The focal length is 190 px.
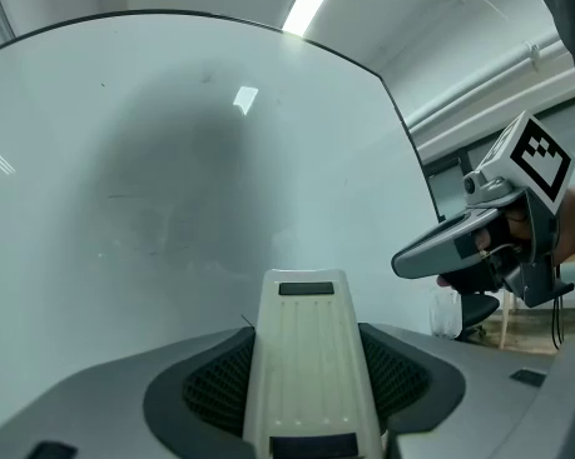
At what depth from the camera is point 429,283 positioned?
387 mm

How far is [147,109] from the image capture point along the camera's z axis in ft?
0.670

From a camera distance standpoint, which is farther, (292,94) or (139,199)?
(292,94)

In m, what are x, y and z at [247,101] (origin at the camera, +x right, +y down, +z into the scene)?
(-0.069, -0.213, 0.283)

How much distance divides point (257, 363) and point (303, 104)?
420 mm

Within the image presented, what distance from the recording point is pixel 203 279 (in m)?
0.190

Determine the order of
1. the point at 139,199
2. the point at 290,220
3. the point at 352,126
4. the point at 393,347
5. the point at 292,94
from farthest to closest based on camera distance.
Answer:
1. the point at 352,126
2. the point at 292,94
3. the point at 290,220
4. the point at 139,199
5. the point at 393,347

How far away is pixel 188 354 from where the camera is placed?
5.2cm

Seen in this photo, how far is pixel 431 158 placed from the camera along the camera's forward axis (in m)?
1.827

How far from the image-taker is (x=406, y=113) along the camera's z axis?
5.544 feet

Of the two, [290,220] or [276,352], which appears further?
[290,220]

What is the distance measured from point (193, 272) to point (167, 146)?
0.157m

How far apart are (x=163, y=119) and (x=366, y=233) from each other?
362 millimetres

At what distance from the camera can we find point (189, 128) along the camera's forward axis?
0.227m

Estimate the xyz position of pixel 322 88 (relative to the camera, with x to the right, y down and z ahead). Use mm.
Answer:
(80, -348, 401)

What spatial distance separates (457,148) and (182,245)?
2583 mm

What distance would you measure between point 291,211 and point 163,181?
0.540 feet

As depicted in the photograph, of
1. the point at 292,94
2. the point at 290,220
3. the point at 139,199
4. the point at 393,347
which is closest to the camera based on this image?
the point at 393,347

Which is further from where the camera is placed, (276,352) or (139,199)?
(139,199)

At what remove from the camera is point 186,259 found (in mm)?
187

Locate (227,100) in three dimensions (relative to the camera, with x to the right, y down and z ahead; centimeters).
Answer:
(-9.7, -20.5, 26.6)

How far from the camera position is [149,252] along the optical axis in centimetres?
17.2

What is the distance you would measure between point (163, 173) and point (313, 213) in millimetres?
206
